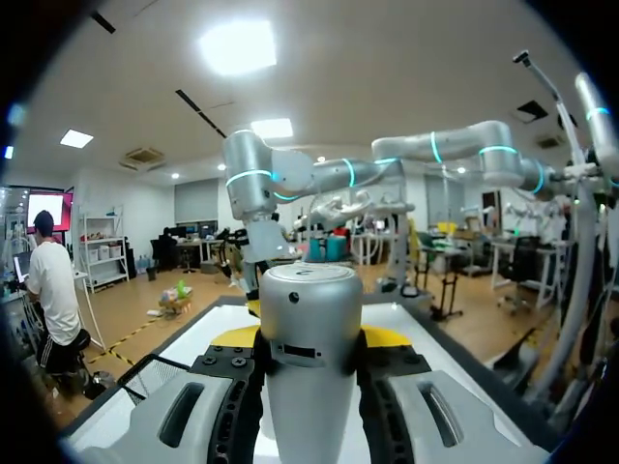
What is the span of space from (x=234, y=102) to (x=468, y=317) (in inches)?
148.73

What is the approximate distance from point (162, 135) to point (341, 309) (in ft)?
12.217

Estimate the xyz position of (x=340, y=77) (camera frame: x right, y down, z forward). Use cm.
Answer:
(29.0, -177.7, 172.1)

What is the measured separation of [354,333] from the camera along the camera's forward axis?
0.085m

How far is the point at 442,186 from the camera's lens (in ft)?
13.760

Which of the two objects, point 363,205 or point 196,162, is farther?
point 196,162

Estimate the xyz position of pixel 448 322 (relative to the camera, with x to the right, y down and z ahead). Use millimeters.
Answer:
(1399, 869, 1684)

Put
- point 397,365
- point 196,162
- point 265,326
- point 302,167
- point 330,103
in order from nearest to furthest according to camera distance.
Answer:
1. point 397,365
2. point 265,326
3. point 302,167
4. point 330,103
5. point 196,162

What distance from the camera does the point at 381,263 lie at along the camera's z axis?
15.946 ft

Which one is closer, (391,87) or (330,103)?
(391,87)

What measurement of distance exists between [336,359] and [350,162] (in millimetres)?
589

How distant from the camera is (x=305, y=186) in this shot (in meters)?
0.475

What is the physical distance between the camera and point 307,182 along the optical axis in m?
0.472

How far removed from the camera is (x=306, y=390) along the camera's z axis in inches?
2.95

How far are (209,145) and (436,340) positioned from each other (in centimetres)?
410.0

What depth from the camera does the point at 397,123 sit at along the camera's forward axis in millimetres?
2709

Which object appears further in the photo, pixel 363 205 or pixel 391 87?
pixel 391 87

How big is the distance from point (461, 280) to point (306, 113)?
3.754 metres

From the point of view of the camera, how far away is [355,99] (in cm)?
215.6

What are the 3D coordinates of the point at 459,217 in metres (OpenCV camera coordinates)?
(3.582, -0.553, 4.115)

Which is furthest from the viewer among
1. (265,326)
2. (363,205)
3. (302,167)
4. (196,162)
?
(196,162)

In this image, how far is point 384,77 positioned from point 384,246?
150.70 inches

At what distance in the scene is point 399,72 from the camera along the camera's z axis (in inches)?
59.12
